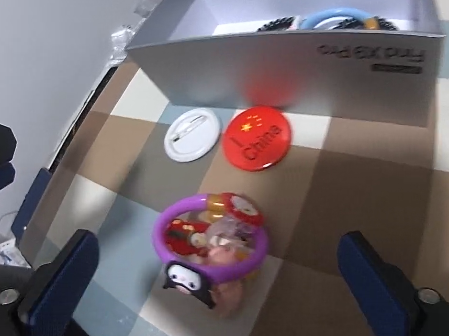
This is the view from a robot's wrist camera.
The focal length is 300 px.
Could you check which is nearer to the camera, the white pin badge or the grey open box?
grey open box
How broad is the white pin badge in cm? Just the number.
4.2
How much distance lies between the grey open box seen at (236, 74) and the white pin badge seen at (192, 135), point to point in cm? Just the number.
5.7
